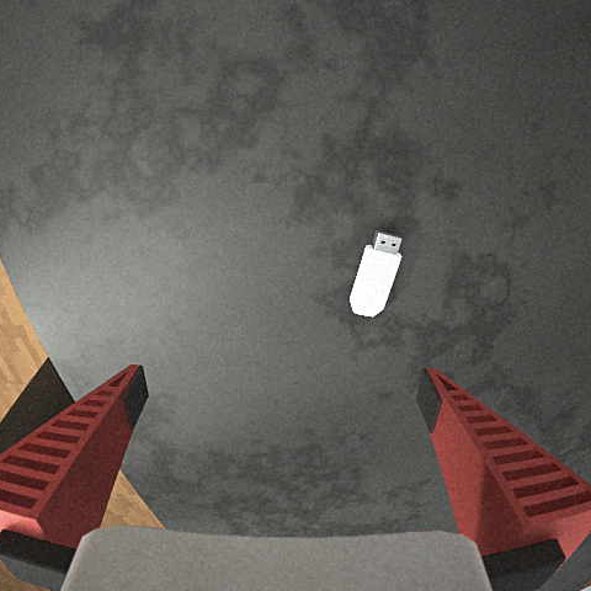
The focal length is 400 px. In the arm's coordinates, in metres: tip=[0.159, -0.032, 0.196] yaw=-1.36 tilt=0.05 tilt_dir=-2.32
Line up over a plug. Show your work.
Plug: pixel (376, 273)
Where the gripper would land: (278, 255)
Gap right in the picture ≈ 0.052 m
Gap up in the picture ≈ -0.006 m
Picture right, in the arm's axes = (cos(yaw), sin(yaw)) = (cos(-1.36), sin(-1.36)) = (0.209, -0.978)
Picture up, in the arm's axes = (-sin(yaw), cos(yaw)) = (0.978, 0.209)
Move = gap right × picture right + gap up × picture up = 0.052 × (0.209, -0.978) + (-0.006) × (0.978, 0.209) = (0.005, -0.052) m
New position = tip + move = (0.159, -0.032) + (0.005, -0.052) = (0.164, -0.084) m
Length of the move = √(0.005² + (-0.052)²) = 0.052 m
Lined up before moving (within 0.02 m)? 0.052 ≥ 0.02, so no
